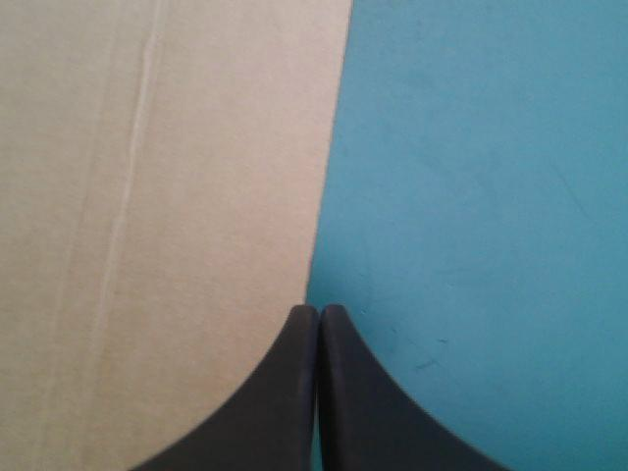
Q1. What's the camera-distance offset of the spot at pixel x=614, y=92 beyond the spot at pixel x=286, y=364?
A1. 175 mm

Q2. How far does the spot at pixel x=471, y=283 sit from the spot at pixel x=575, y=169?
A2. 83 mm

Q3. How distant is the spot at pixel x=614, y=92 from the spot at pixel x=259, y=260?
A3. 211 mm

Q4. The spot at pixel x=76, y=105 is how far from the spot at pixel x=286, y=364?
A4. 224 mm

